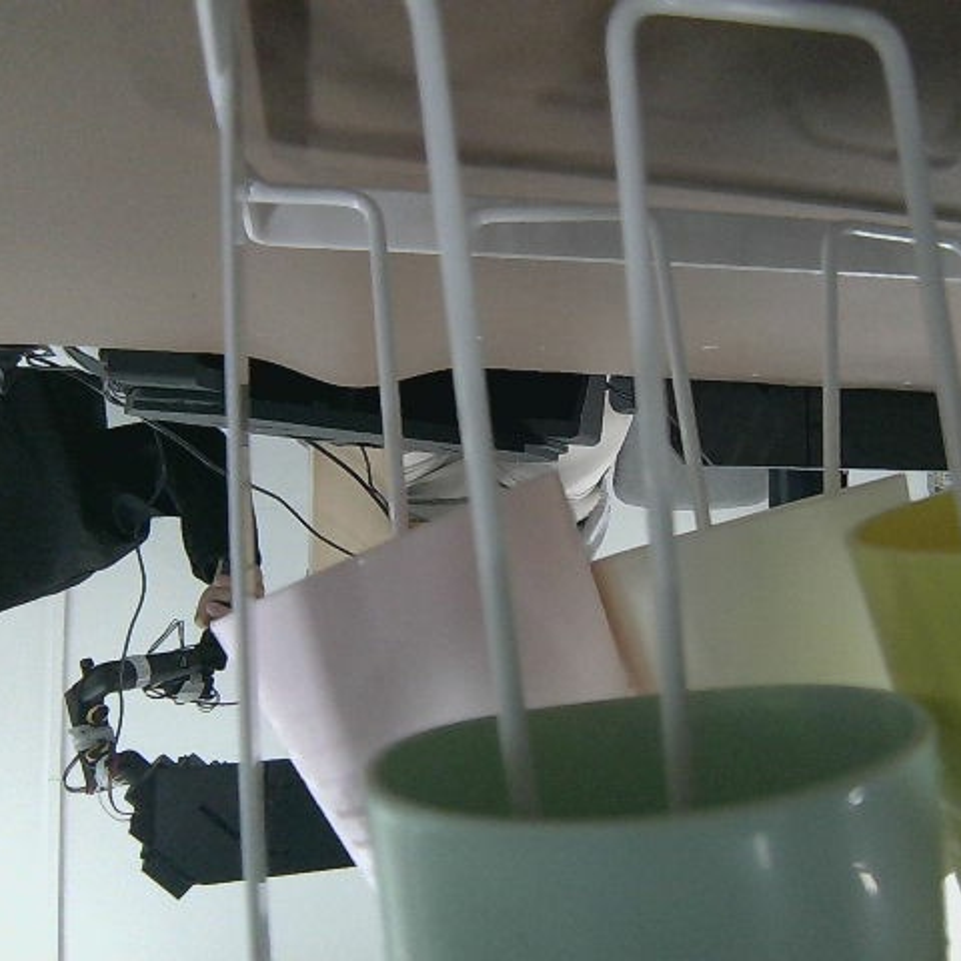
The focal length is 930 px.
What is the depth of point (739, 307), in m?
0.36
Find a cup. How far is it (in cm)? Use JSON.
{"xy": [803, 851], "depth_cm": 10.0}
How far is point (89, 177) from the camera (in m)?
0.23
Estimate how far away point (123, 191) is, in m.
0.23
